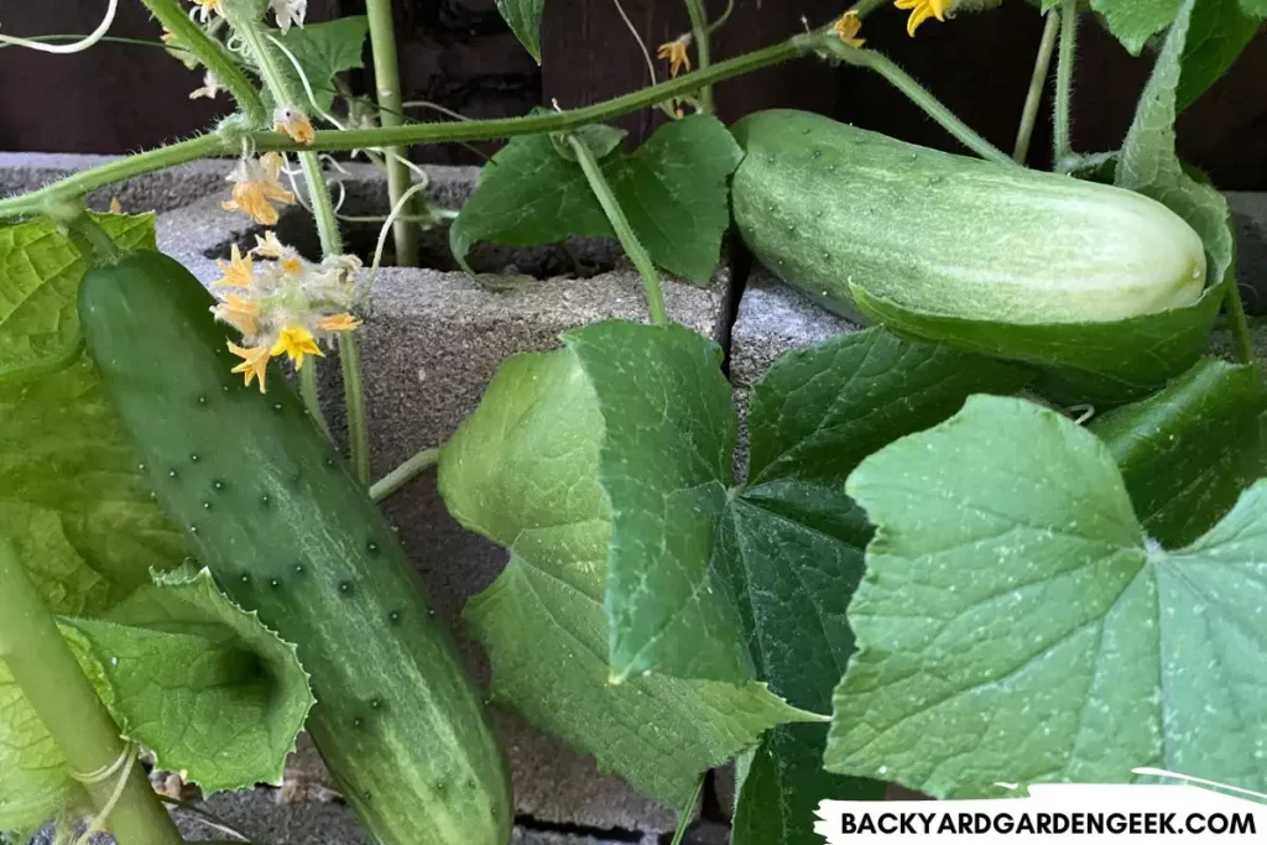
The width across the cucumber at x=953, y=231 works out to 5 cm.
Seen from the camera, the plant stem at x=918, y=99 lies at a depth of 53 cm.
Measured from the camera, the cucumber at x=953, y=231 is 48 cm away.
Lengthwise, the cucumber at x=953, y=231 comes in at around 16 cm.
